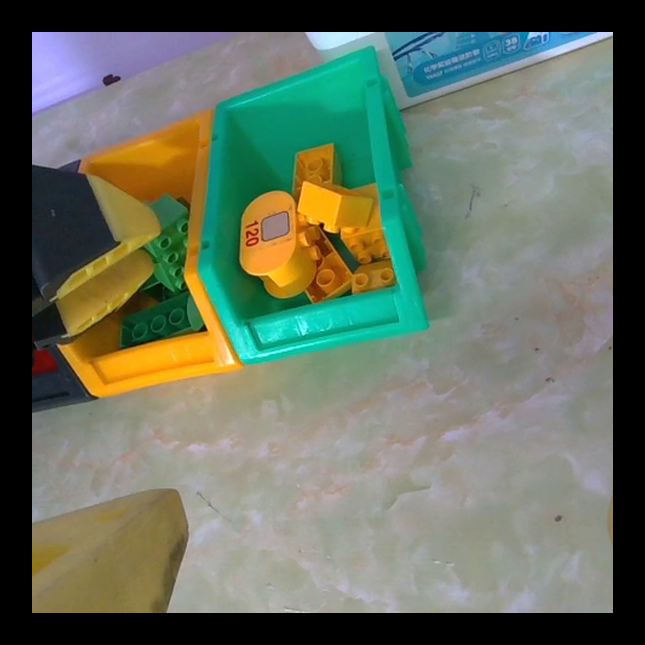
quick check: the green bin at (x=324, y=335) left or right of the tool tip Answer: left
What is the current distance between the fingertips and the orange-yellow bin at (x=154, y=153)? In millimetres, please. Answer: 354
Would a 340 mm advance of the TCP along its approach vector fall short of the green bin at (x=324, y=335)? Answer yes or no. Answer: no
